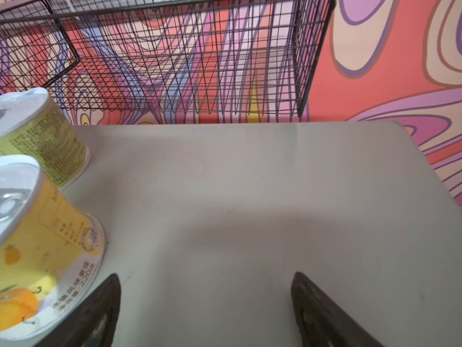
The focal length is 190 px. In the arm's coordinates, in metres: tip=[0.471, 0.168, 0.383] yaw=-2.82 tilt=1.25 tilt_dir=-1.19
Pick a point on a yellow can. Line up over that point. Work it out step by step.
Yellow can: pixel (12, 240)
Going straight down, the gripper lands at: (205, 294)
Gap right in the picture ≈ -0.071 m
Gap up in the picture ≈ 0.007 m
Picture right, in the arm's axes = (cos(yaw), sin(yaw)) = (cos(-2.82), sin(-2.82)) = (-0.949, -0.316)
Picture up, in the arm's axes = (-sin(yaw), cos(yaw)) = (0.316, -0.949)
Move = gap right * picture right + gap up * picture up = -0.071 * (-0.949, -0.316) + 0.007 * (0.316, -0.949) = (0.070, 0.016) m
Goal = tip + move = (0.471, 0.168) + (0.070, 0.016) = (0.541, 0.184) m
Length of the move = sqrt(0.070^2 + 0.016^2) = 0.072 m
Lined up to begin with (within 0.02 m)? 0.072 >= 0.02, so no
